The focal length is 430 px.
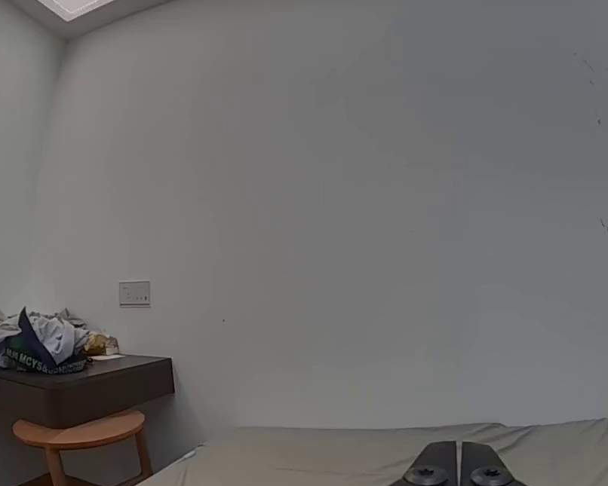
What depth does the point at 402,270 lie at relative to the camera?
4.534ft

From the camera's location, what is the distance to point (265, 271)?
1.550 m

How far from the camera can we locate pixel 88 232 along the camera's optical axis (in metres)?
1.890

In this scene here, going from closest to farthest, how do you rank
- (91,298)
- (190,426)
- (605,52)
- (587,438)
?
(587,438)
(605,52)
(190,426)
(91,298)

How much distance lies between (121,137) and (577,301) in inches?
77.98

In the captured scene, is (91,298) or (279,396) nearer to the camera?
(279,396)

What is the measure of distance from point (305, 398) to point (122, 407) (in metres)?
0.639

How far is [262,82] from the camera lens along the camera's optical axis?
165.6cm

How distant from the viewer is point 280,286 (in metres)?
1.524

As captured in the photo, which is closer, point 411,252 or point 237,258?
point 411,252

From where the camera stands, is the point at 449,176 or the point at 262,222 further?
the point at 262,222

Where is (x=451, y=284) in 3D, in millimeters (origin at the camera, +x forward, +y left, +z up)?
(1322, -470, -135)

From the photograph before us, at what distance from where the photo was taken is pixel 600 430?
98.0 centimetres

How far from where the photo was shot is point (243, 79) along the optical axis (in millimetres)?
1689

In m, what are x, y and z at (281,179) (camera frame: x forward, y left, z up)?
(1.569, 0.086, 0.226)

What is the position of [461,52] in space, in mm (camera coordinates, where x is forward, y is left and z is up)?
(1402, -529, 710)

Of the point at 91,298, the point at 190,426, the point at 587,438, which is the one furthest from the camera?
the point at 91,298

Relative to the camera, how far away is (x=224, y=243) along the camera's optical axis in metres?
1.621

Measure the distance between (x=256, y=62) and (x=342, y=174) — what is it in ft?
2.046

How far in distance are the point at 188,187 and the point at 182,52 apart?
2.096 feet

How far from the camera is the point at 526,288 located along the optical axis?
123.5 cm

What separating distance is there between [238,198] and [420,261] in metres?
0.711

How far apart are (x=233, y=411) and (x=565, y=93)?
1.679 meters
